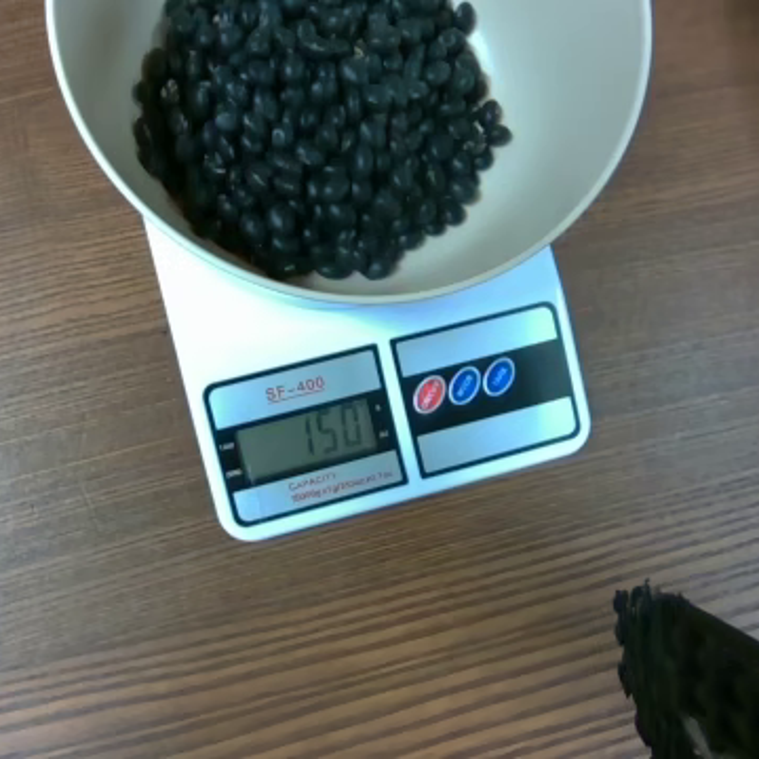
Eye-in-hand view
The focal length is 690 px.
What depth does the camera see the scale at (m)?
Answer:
0.262 m
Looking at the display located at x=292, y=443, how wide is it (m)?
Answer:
0.021 m
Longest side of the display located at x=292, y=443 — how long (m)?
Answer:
0.051 m
